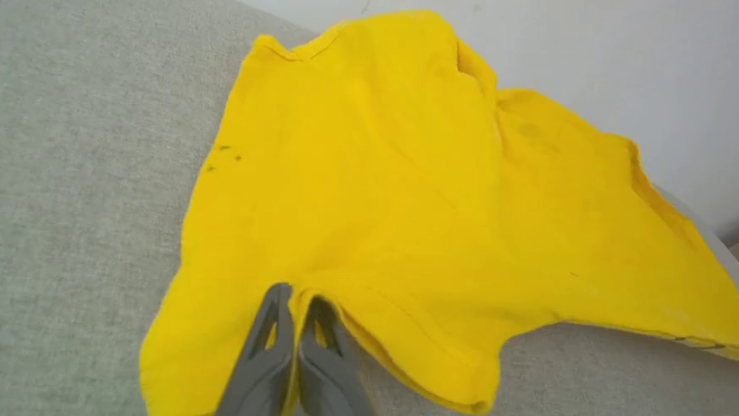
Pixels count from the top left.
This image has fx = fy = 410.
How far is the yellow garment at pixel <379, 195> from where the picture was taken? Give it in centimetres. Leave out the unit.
19.2
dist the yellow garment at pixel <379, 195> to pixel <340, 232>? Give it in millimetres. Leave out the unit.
36
